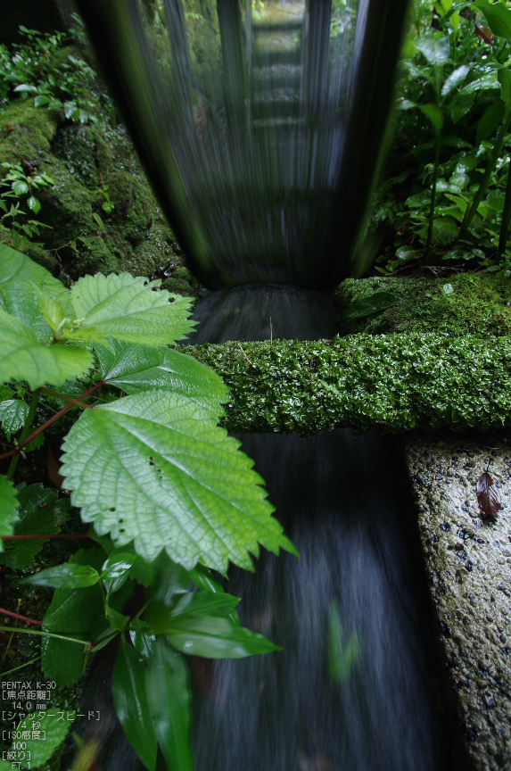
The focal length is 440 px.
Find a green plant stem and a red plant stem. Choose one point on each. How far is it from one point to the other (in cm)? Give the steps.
Green plant stem: pixel (433, 190), depth: about 64.4 cm
Red plant stem: pixel (60, 415), depth: about 25.4 cm
Gap across the image: about 47.9 cm
Depth gap = 64.4 - 25.4 = 39.0 cm
Straight-line distance = sqrt(gap across the image^2 + depth gap^2) = sqrt(47.9^2 + 39.0^2) = 61.8 cm
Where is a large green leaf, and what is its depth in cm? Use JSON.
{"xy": [168, 483], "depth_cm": 20.6}
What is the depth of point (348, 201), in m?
0.740
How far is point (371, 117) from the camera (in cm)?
63.5
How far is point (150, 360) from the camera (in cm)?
27.6
